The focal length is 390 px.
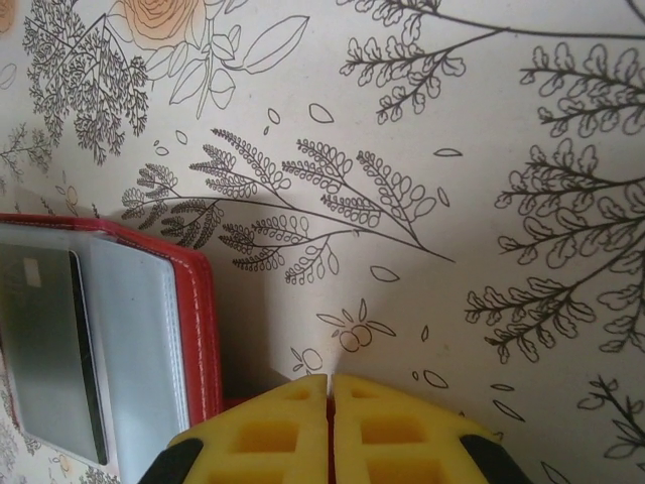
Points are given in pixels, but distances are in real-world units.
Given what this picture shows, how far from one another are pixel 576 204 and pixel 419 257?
0.092 feet

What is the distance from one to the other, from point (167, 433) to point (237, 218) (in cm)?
6.2

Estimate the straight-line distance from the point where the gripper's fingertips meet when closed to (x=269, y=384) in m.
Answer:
0.021

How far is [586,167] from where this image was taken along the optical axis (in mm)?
60

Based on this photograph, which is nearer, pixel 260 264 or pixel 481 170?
pixel 481 170

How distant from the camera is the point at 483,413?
0.246 ft

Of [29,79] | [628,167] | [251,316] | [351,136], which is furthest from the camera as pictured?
[29,79]

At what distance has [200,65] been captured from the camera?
103 mm

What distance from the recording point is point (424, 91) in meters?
0.072

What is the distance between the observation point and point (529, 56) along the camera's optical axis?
2.45 inches

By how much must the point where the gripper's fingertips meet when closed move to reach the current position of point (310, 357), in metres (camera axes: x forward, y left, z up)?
(0.004, 0.005, 0.007)

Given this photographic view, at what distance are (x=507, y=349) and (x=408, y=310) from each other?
0.019 m

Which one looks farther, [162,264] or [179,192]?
[179,192]

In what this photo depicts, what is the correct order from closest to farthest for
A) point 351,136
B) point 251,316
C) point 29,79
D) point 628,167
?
point 628,167 < point 351,136 < point 251,316 < point 29,79

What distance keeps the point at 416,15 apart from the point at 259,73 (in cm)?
3.9

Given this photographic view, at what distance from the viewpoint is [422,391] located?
8.2 cm

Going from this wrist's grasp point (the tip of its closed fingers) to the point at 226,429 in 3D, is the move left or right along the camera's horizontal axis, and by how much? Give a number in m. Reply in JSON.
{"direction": "left", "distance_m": 0.018}

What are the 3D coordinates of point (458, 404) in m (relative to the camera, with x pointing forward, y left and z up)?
(0.078, -0.026, -0.032)

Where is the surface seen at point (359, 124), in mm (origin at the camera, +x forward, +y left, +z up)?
(81, -7, 24)

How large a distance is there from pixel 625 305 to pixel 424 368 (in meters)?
0.037

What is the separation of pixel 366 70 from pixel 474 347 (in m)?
0.058

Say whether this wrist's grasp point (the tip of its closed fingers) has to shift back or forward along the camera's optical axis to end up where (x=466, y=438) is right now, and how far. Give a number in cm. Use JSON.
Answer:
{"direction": "back", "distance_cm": 3.1}

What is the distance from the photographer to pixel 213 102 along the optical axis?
0.336 feet

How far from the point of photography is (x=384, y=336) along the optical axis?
0.085 m

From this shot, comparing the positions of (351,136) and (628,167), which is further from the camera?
(351,136)

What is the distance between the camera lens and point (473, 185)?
7.0 centimetres

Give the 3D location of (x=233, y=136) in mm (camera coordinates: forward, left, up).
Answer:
(100, 24, 27)
